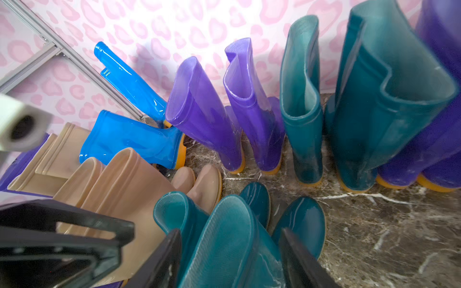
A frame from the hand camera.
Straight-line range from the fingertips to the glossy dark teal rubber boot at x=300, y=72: 180 millimeters.
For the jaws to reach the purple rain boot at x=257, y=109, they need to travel 38 millimeters to the right, 29 millimeters up and 159 millimeters forward.
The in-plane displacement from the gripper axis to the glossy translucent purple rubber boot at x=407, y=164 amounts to 265 millimeters to the right and 44 millimeters down.
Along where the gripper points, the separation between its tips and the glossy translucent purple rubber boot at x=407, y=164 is 142 millimeters.
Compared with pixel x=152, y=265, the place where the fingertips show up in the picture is higher.
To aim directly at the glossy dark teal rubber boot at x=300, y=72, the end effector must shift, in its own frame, up.
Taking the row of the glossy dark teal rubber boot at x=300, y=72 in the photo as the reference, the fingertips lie below it.
